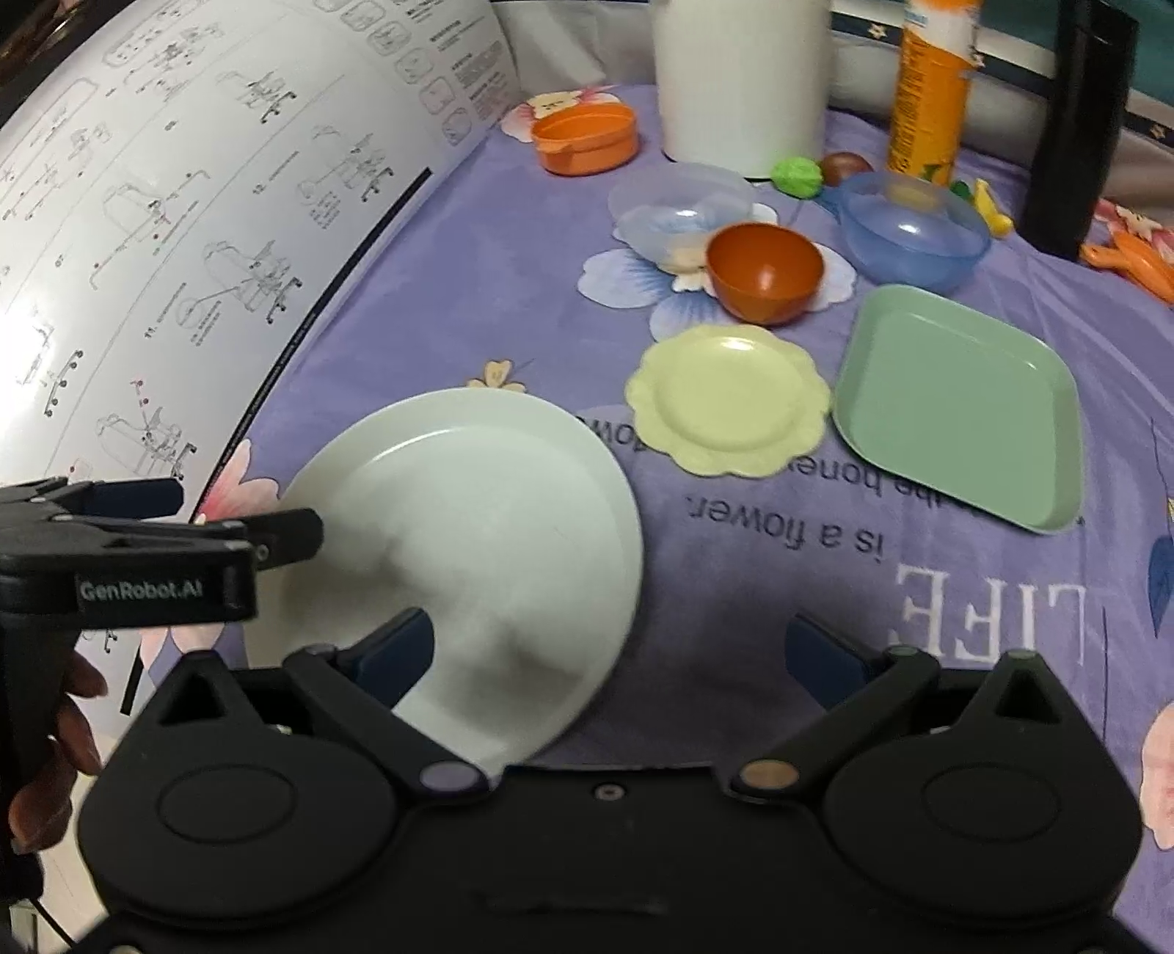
the yellow scalloped plate at (739,398) how wide
Measure in cm.
It's about 9.8 centimeters across.
Tell me the distance from the camera to the green square plate at (955,402). Measure in cm.
Looks like 23.9 centimeters.
Next: the orange bowl at (764,269) or the purple cloth at (829,538), which is closer to the camera?
The purple cloth is the nearer one.
